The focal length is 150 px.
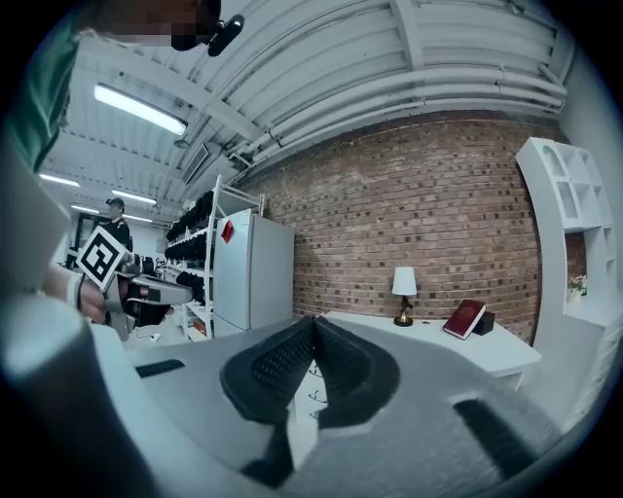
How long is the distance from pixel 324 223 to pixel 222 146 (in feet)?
6.598

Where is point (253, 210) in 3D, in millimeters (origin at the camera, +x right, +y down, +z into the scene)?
(-792, -426, 1798)

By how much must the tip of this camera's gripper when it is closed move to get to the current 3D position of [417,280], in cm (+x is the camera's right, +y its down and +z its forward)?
(73.2, 21.2, 79.2)

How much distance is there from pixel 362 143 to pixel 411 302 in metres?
1.459

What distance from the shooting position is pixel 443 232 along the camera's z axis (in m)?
0.838

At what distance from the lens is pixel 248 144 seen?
1.586m

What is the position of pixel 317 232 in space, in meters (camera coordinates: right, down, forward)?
(0.030, -0.097, 1.366)

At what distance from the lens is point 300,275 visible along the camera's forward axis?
1408mm

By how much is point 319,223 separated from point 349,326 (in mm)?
906

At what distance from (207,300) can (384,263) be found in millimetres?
1518

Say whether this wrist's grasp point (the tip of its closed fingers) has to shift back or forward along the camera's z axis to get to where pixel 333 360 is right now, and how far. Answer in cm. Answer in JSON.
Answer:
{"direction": "back", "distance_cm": 2.6}

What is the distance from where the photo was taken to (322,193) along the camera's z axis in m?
1.394

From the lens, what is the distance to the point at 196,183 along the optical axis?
2213 millimetres

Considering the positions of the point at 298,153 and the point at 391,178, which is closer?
the point at 391,178

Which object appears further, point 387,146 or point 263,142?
point 263,142

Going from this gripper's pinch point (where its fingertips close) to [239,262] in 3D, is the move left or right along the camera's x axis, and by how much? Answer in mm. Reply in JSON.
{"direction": "left", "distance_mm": 510}

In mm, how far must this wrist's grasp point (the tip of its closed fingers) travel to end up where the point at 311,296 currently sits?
1287

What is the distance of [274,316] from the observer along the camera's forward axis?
3.637 ft

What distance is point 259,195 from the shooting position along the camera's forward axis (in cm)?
193.0

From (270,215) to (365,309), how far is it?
1456 millimetres

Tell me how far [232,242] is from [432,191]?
156.8 cm

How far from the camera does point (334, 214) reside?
130.1 centimetres

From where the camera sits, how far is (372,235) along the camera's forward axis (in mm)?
1107

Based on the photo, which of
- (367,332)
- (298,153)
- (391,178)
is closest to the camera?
(367,332)

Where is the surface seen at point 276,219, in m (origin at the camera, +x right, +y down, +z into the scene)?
(-0.441, -0.281, 1.672)

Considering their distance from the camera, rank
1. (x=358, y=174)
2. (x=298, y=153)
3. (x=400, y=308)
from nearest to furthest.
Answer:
1. (x=400, y=308)
2. (x=358, y=174)
3. (x=298, y=153)
